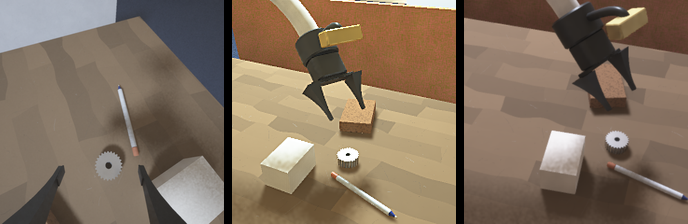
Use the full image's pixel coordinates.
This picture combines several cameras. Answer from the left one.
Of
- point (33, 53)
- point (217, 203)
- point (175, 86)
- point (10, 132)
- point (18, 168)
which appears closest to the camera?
point (217, 203)

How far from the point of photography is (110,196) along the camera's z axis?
20.1cm

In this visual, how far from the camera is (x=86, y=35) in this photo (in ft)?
1.16

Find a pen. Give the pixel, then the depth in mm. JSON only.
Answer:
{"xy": [128, 122], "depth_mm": 243}

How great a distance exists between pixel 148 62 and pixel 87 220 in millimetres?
332

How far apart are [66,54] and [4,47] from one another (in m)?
0.31

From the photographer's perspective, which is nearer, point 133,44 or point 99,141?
point 99,141

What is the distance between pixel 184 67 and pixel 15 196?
41.8cm

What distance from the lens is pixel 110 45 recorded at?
0.34 meters

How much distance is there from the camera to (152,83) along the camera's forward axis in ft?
0.97

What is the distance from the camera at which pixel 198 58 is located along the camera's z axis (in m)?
1.27

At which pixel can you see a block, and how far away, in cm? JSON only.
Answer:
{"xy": [192, 190], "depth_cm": 16.5}

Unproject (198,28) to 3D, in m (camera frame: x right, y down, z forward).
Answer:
(0.977, -0.936, 1.472)

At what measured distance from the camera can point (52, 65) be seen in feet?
1.00

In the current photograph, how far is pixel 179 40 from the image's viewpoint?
1.38 metres

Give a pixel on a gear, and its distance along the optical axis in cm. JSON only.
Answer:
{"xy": [108, 172], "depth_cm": 19.9}

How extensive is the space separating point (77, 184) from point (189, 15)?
211.2 cm

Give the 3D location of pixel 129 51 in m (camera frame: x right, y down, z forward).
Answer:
(0.043, -0.154, 0.334)

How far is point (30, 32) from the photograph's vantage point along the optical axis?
1.490 feet

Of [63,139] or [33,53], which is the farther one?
[33,53]
